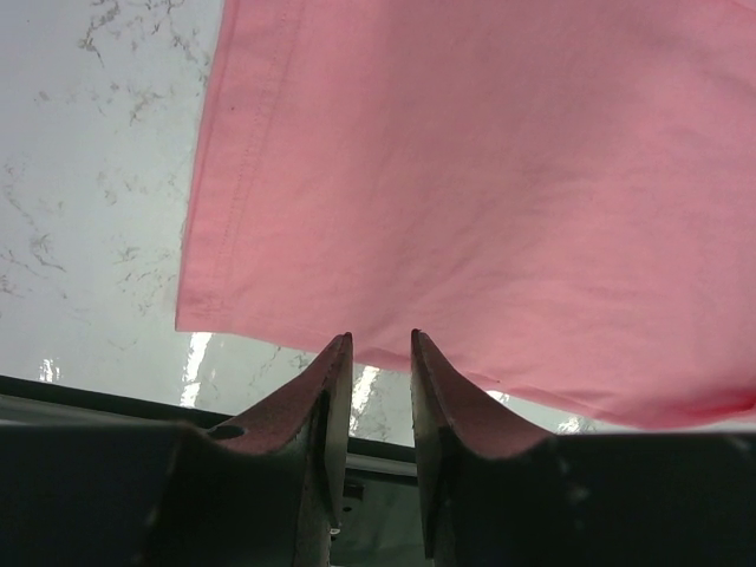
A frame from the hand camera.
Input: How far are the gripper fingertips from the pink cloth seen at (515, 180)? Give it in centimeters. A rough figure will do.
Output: My estimate: 12 cm.
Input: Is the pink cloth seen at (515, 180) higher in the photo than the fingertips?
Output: Yes.
